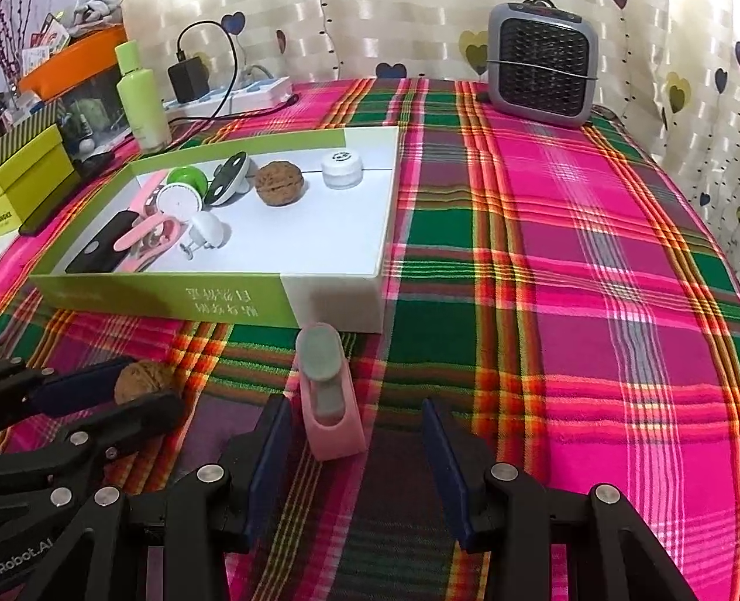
depth gap the box located at column 150, row 296 vs the surface at column 55, row 387 (mm) = 51
nearer the camera, the grey heater located at column 539, row 69 or the walnut located at column 145, row 379 = walnut
closest between the surface at column 293, row 565 and the surface at column 519, row 572 = surface at column 519, row 572
the grey heater located at column 539, row 69 / the box located at column 150, row 296 distance (mm) = 382
nearer the camera, the surface at column 510, row 195 or the surface at column 463, row 337 = surface at column 463, row 337
